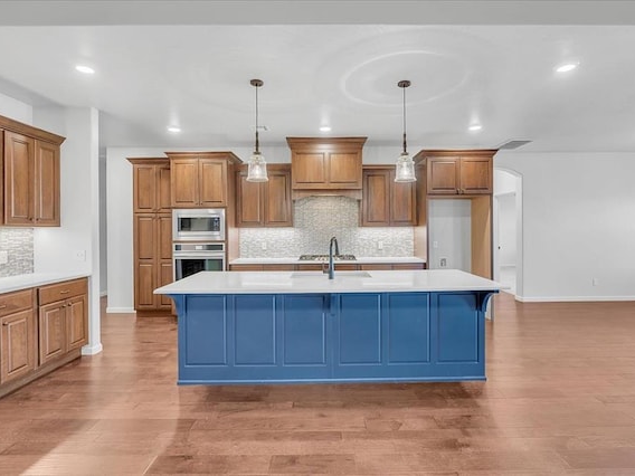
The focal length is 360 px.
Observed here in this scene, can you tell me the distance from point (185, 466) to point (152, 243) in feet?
13.6

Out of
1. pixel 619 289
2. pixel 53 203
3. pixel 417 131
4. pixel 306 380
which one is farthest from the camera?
pixel 619 289

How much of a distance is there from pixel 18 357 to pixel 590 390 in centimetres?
472

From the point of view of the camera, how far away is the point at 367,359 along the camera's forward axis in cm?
301

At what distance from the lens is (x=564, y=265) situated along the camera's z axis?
6.38 meters

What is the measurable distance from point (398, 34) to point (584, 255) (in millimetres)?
6041

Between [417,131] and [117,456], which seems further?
[417,131]

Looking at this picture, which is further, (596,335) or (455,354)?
(596,335)

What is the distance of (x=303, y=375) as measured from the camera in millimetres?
3001

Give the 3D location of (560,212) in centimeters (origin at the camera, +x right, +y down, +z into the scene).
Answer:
(441, -46, 640)

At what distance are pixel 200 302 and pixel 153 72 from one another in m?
1.98

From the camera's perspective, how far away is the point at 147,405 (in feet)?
9.31

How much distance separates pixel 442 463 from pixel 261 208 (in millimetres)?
4322

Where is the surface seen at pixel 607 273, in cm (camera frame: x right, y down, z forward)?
(526, 64, 637)

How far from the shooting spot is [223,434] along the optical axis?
2414 mm

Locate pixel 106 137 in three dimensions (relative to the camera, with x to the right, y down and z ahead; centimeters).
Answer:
(-310, -148, 541)

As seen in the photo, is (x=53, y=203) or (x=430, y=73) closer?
(x=430, y=73)

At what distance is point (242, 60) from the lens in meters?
2.87

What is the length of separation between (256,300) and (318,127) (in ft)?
8.90

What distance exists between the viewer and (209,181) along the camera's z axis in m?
5.30

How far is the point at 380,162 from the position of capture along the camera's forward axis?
5906mm

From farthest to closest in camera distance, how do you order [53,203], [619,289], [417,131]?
[619,289], [417,131], [53,203]

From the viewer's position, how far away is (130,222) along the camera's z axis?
238 inches
